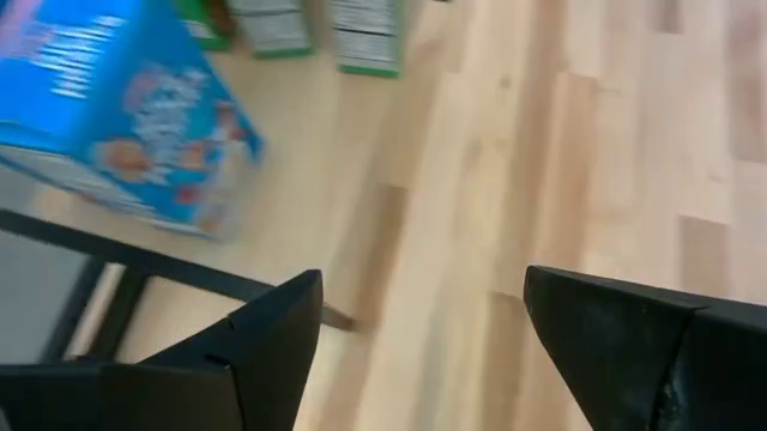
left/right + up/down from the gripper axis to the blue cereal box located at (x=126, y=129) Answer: left: 10.4cm, then up: 3.8cm
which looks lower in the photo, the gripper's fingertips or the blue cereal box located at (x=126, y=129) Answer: the gripper's fingertips
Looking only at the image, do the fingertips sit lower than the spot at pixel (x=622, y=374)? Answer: no
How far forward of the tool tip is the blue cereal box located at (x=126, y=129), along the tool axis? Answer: 4.3cm
